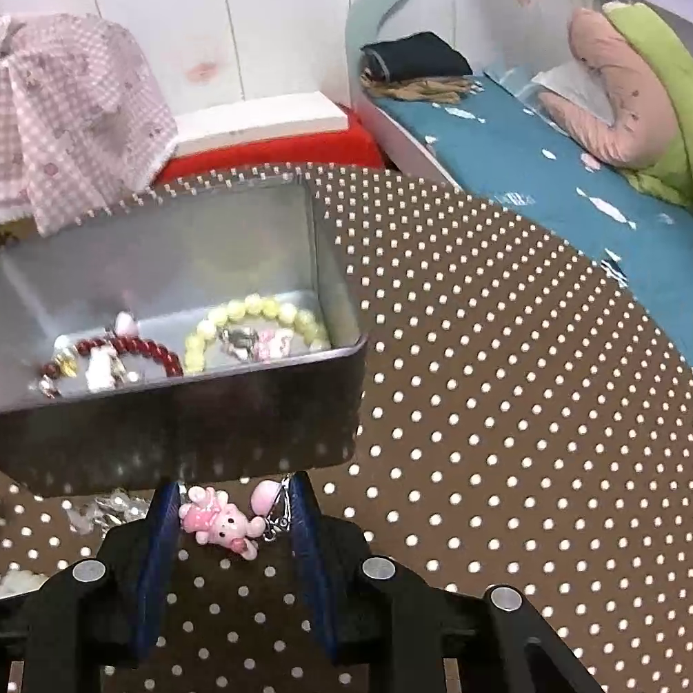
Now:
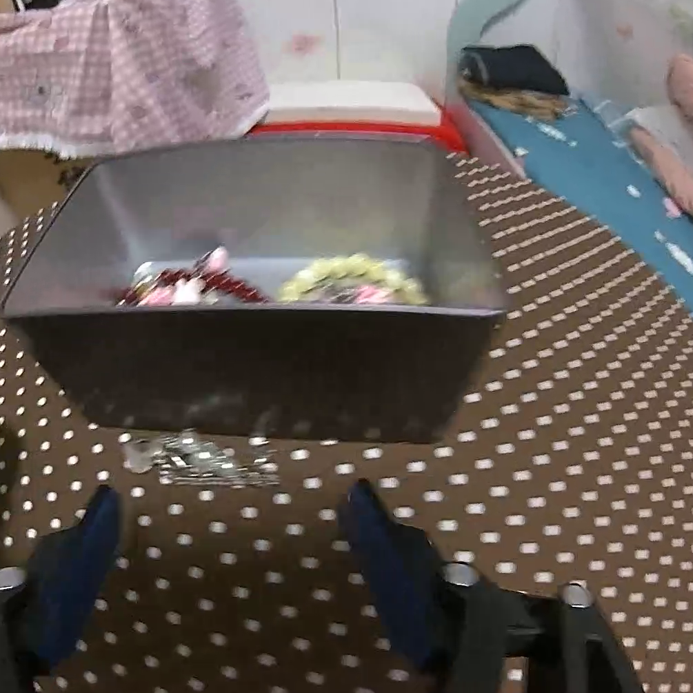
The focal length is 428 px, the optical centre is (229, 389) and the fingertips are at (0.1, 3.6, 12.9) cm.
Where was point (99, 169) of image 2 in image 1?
[2, 258]
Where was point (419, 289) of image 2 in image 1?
[312, 319]
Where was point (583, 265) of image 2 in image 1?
[490, 249]
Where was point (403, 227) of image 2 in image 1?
[293, 259]
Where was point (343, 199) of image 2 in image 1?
[235, 245]
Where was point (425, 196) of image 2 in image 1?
[307, 230]
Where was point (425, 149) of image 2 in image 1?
[301, 188]
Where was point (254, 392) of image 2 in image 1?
[170, 448]
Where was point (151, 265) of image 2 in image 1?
[66, 338]
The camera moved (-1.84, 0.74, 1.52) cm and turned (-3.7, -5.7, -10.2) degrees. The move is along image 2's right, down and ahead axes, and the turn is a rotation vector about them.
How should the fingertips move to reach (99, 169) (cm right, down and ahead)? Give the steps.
In image 1: (2, 258)
Lens distortion: too large to triangulate
Estimated depth ≈ 15.9 cm
Right of the camera ≈ -5.5 cm
Down from the camera ≈ -9.4 cm
Offset = (right, down, depth) − fingertips = (-5.5, -9.4, 15.9) − (0.1, 3.6, 12.9) = (-5.6, -13.0, 3.0) cm
Between the fingers? no
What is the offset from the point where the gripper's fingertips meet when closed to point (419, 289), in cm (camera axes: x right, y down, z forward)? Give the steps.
In image 1: (312, 319)
Lens distortion: too large to triangulate
Estimated depth ≈ 17.1 cm
Right of the camera ≈ 8.3 cm
Down from the camera ≈ -4.4 cm
Offset = (right, down, depth) − fingertips = (8.3, -4.4, 17.1) − (0.1, 3.6, 12.9) = (8.2, -8.0, 4.2) cm
Between the fingers? no
